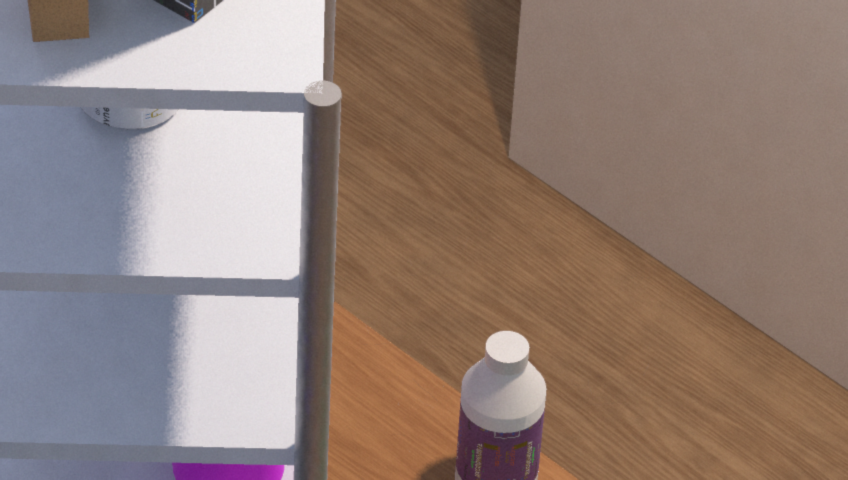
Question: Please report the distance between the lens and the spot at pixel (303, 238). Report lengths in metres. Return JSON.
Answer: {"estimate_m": 2.1}

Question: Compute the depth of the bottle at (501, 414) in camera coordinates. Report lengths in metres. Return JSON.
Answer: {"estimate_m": 2.5}

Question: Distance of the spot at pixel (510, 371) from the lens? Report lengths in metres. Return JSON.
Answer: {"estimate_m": 2.5}

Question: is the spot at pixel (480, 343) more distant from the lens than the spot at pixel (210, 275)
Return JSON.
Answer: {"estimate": true}

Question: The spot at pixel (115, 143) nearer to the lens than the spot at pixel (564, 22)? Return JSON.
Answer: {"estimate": true}

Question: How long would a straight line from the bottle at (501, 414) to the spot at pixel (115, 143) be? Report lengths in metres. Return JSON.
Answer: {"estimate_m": 0.5}

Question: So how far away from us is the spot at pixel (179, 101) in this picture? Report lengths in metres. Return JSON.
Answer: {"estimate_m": 2.0}

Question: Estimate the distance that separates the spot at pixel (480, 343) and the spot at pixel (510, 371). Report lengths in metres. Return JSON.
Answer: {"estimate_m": 1.4}

